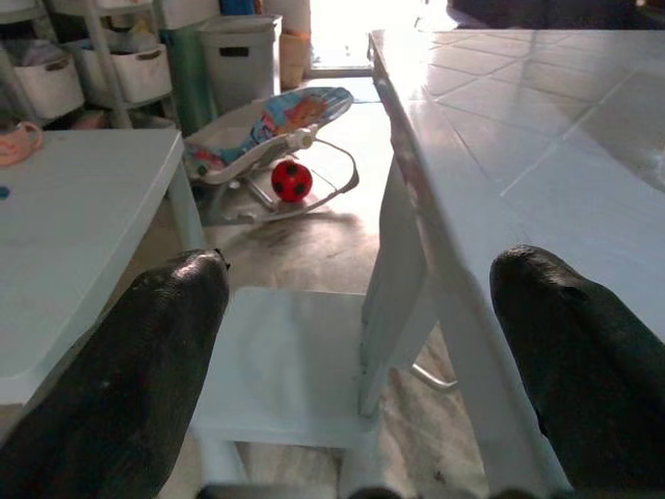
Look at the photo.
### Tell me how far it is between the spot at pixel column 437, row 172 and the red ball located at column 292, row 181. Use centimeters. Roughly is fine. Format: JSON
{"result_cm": 125}

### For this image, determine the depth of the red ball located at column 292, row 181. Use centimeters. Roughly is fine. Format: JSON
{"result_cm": 145}

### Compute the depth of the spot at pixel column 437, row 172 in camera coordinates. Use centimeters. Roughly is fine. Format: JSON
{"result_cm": 24}

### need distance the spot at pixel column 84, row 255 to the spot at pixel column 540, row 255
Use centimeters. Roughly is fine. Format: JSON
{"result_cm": 67}

